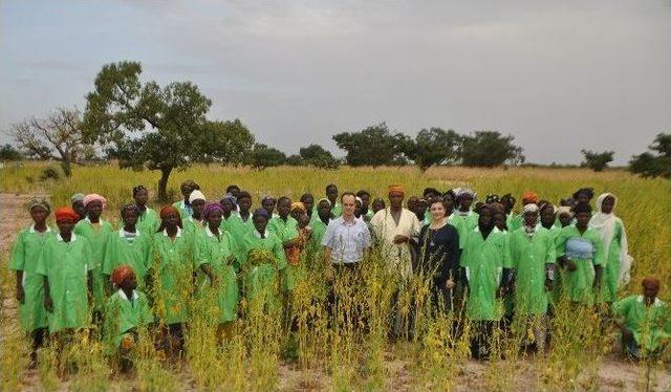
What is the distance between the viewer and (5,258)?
7738 mm

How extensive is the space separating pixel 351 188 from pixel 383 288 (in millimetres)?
10367

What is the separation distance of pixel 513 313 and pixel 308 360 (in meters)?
2.14

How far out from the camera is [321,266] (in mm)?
6086

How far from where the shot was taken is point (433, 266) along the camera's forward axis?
576 cm

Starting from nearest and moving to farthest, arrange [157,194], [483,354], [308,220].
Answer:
[483,354], [308,220], [157,194]

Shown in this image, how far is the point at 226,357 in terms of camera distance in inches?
187

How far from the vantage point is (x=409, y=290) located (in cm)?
565

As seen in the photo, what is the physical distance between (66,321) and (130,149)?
39.2ft

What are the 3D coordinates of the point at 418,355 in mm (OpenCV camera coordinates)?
(755, 1448, 5488)

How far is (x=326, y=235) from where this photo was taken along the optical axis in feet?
20.0

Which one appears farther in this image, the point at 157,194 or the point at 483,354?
the point at 157,194

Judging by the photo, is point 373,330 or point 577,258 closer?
point 373,330

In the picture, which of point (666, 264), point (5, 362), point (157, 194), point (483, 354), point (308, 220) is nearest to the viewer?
point (5, 362)

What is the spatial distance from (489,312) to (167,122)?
12.8 metres

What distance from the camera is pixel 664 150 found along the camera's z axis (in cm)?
1839

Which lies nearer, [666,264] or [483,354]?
[483,354]

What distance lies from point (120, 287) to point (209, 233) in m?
0.92

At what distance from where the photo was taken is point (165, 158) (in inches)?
644

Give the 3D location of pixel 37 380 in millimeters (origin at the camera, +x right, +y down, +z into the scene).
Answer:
(-2429, 1507, 4934)

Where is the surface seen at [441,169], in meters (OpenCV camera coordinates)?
(4.39, -1.10, 24.98)

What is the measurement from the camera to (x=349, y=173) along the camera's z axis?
18.5 m

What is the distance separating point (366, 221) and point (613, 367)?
9.49 ft
